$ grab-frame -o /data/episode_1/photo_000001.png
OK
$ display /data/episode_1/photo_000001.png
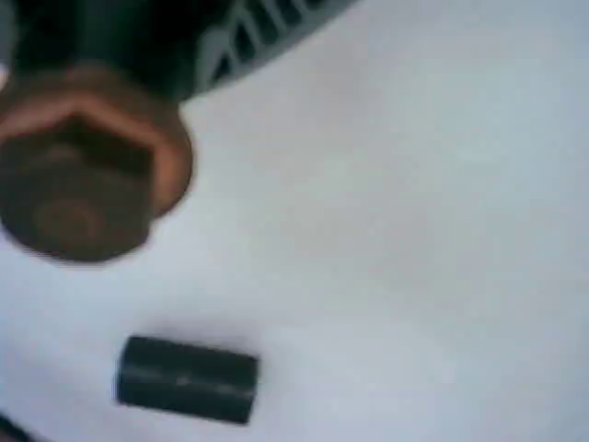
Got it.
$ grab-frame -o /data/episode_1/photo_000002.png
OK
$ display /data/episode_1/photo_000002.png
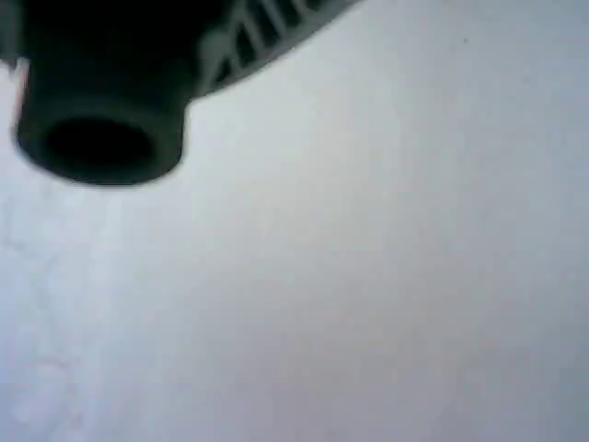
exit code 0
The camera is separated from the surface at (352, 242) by 24.1 cm.
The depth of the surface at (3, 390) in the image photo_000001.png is 16.1 cm.
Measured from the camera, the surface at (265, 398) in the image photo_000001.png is 18.1 cm away.
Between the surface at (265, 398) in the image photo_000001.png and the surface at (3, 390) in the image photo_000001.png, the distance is 10.3 cm.
